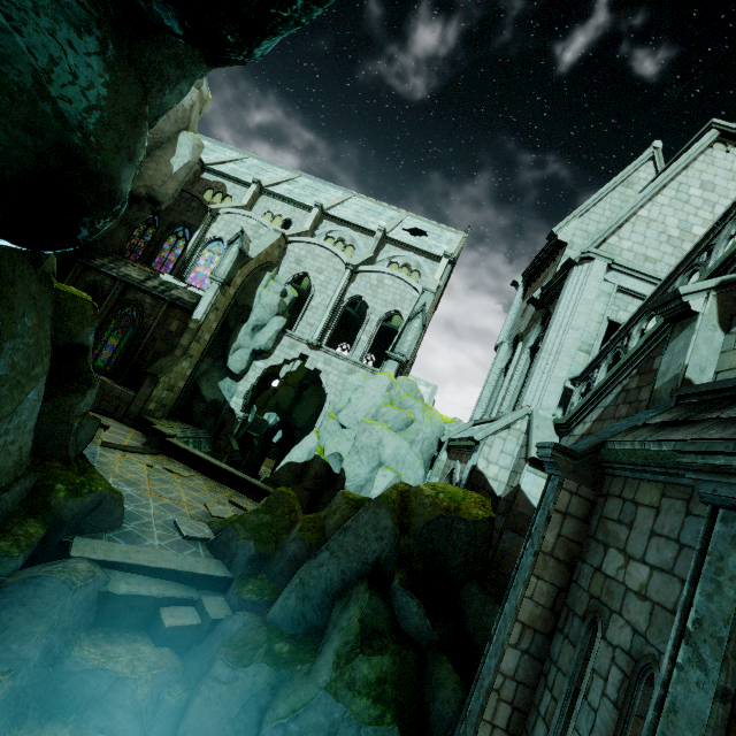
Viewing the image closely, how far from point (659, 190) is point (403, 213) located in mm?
26659

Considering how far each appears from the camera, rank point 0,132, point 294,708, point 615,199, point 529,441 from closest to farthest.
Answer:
point 0,132 → point 294,708 → point 529,441 → point 615,199

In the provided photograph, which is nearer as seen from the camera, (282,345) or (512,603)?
(512,603)

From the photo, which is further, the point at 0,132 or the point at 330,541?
the point at 330,541

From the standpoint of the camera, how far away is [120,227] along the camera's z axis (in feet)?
81.8

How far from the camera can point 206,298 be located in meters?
22.1

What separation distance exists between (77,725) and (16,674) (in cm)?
137

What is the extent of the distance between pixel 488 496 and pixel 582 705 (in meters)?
5.25

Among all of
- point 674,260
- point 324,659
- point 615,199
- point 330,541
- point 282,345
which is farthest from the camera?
point 282,345

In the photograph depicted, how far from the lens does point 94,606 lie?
721 centimetres

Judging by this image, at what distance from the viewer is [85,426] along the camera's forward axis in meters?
9.79

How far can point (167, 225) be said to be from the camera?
28453 millimetres

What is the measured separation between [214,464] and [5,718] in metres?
11.8

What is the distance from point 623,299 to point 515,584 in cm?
967

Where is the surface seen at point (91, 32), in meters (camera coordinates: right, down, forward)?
(-3.18, -3.85, 4.23)

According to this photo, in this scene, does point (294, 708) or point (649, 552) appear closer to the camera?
point (649, 552)

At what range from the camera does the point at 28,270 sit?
6.64 metres

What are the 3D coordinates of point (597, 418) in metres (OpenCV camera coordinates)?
(5.35, 1.17, 8.58)

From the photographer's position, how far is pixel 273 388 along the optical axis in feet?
129

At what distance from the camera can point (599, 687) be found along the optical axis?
4.08 meters

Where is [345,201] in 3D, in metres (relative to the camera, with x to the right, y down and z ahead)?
(-2.15, -15.96, 35.34)

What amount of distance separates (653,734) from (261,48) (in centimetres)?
804

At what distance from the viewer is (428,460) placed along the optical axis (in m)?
17.8
